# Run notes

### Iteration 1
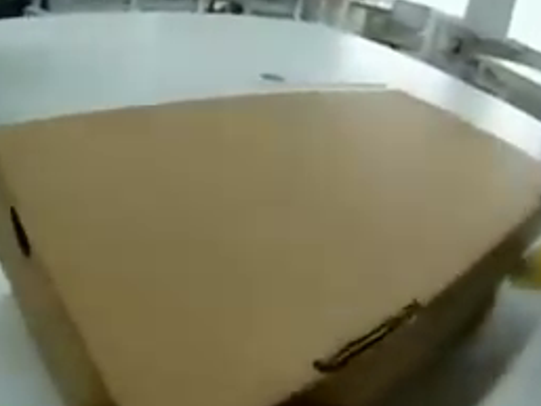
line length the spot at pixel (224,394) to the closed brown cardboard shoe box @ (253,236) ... 5.2 cm.

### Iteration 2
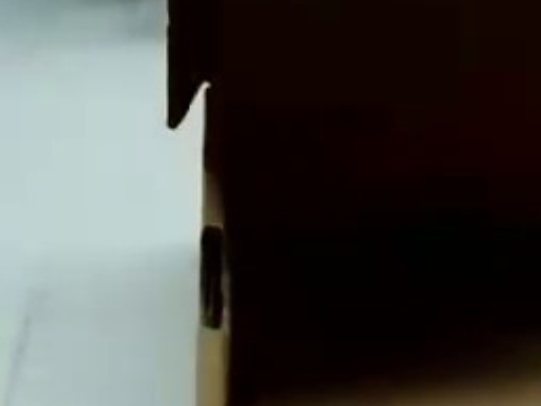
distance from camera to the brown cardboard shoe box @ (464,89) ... 15.2 cm.
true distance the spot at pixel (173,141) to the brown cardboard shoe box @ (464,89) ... 17.8 cm.
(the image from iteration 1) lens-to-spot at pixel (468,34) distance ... 451.2 cm.
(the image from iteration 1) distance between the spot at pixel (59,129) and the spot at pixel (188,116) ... 5.4 cm.
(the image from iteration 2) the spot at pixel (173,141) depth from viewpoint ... 27.0 cm.
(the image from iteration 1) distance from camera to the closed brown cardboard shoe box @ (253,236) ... 12.5 cm.
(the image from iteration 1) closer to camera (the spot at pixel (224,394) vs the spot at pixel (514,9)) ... The spot at pixel (224,394).
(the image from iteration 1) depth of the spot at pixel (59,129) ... 15.4 cm.
